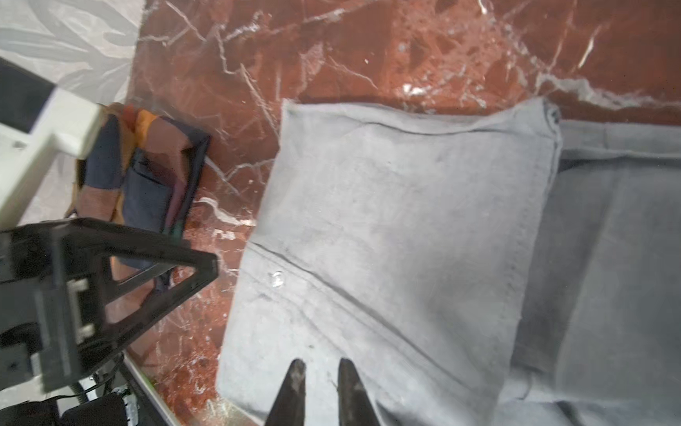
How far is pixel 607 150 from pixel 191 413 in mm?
396

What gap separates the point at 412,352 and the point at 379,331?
1.8 cm

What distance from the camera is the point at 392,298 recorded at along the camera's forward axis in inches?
5.56

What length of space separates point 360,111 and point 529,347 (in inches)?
6.05

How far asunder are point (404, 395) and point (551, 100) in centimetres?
16.6

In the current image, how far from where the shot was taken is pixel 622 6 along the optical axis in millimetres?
150

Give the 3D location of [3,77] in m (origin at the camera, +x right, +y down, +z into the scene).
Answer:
(-0.177, -0.067, 0.125)

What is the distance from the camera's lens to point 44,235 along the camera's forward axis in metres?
0.11

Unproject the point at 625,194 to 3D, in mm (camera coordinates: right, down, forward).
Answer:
(125, -7, 129)

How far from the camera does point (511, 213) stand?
11.9 centimetres

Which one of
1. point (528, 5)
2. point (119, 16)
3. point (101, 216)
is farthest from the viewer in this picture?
point (119, 16)

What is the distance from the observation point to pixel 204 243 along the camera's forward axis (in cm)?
28.8

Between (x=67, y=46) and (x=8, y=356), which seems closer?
(x=8, y=356)

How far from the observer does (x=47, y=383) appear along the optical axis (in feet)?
0.33

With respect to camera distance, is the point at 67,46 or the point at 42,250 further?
the point at 67,46

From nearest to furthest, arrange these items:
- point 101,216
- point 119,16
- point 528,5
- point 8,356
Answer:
point 8,356 < point 528,5 < point 101,216 < point 119,16

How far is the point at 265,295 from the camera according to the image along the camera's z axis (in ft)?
0.63

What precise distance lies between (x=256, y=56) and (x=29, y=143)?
0.668ft

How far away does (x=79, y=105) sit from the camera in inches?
5.66

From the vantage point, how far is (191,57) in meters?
0.34

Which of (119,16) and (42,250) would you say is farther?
(119,16)

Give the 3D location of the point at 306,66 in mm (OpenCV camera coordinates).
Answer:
(-32, -124, 243)

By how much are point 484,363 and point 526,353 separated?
0.03 m
